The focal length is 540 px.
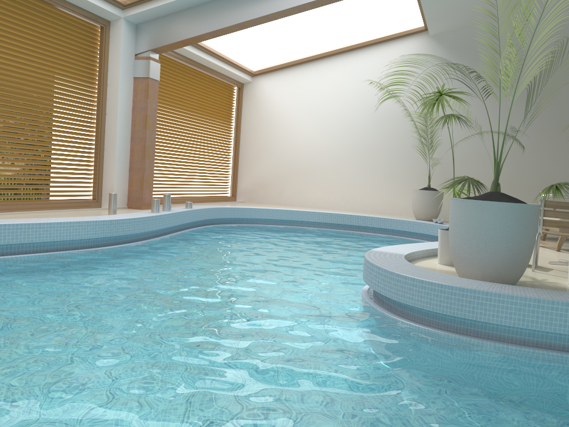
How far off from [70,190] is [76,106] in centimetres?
132

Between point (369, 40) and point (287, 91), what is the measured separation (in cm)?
232

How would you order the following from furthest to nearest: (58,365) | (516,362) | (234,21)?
(234,21)
(516,362)
(58,365)

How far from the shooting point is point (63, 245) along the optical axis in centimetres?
593

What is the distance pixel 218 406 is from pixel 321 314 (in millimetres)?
1743

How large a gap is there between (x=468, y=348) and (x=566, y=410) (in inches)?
34.2

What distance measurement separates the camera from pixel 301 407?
7.57ft

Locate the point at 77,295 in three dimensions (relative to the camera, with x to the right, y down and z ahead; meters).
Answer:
(-1.52, 0.60, 3.99)

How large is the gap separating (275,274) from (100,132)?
4763 mm

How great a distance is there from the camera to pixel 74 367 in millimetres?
2593

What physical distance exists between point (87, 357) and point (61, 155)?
20.6 feet

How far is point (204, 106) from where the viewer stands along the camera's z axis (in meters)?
12.5

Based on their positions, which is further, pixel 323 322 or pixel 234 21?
pixel 234 21

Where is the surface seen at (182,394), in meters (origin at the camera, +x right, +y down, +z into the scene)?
(-0.45, 0.79, 2.36)

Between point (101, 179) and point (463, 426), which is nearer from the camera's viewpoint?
point (463, 426)

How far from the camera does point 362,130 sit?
12.8 m

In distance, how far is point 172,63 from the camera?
10963 millimetres

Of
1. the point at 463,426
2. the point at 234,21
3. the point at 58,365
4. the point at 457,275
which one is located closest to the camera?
the point at 463,426

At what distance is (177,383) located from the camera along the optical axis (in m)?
2.47

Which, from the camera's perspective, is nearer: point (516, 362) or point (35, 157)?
point (516, 362)

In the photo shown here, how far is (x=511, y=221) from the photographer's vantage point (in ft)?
12.6

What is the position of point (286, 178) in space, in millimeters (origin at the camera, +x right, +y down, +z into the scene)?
(55, -873, 13456)

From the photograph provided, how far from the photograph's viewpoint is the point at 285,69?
1335 centimetres
